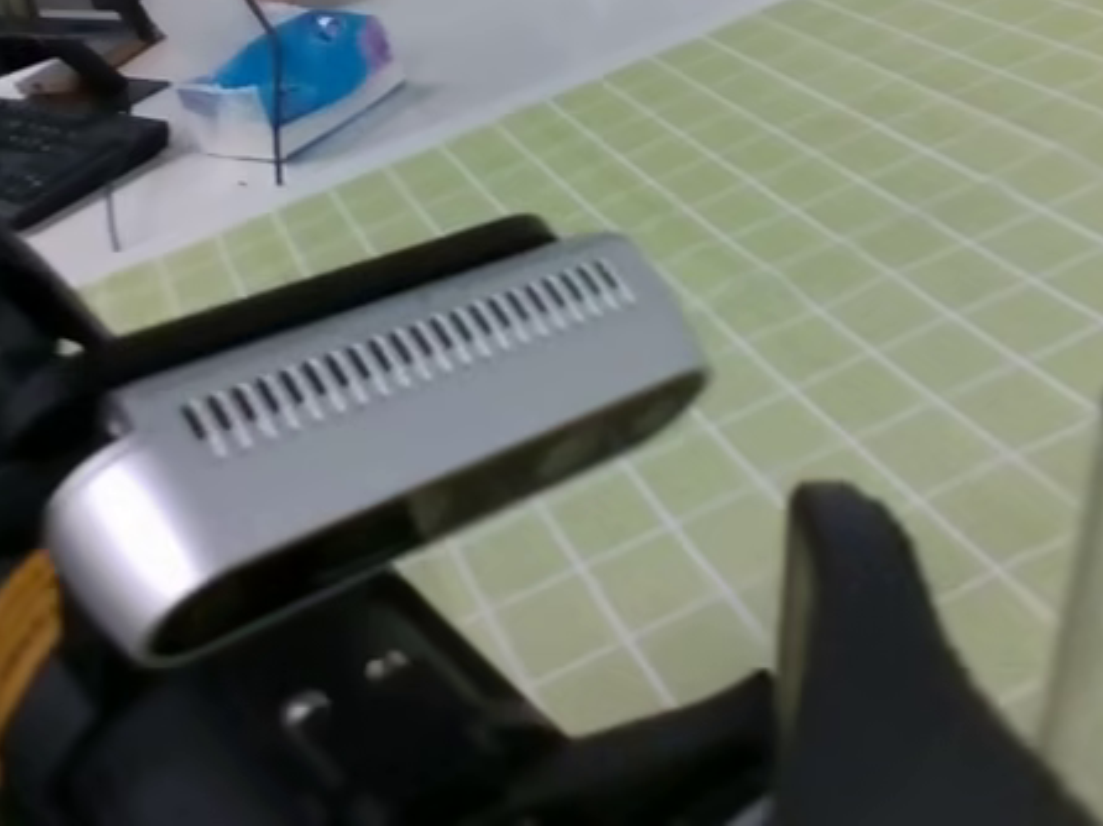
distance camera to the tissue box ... 1126 millimetres
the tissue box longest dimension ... 167 millimetres
